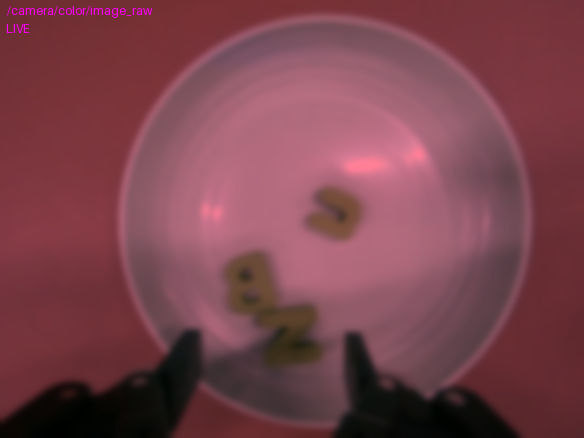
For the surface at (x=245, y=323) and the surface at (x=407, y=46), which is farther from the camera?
the surface at (x=245, y=323)
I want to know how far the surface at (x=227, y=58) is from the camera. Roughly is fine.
0.17 m
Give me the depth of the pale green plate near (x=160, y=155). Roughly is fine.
0.17 m
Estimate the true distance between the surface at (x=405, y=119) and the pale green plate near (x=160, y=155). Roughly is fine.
0.13 m
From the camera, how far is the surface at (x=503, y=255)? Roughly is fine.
0.18 m
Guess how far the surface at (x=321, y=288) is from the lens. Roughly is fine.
0.19 m
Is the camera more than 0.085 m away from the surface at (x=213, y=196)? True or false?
true
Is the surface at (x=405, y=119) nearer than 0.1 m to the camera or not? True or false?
false
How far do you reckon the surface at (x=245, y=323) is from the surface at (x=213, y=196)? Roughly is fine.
0.07 m
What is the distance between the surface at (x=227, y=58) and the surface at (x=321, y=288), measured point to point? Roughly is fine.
0.12 m
